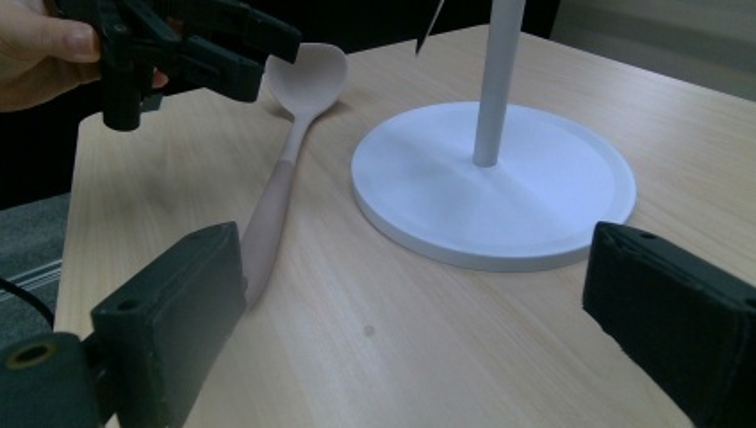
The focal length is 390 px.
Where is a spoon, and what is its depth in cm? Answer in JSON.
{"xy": [305, 82], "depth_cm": 39.9}
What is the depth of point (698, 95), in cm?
39.4
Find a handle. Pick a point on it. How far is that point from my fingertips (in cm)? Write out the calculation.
Where the fingertips would meet: pixel (408, 236), depth ≈ 11.2 cm
Handle: pixel (261, 238), depth ≈ 23.9 cm
Forward = object depth − fingertip depth = 23.9 − 11.2 = 12.7 cm
Right of the fingertips ≈ -8.1 cm
Down from the fingertips ≈ 0.9 cm
Distance = √(forward² + right² + down²) = √(12.7² + (-8.1)² + 0.9²) = 15.1 cm
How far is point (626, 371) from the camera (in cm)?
18.0
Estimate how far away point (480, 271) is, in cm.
23.0
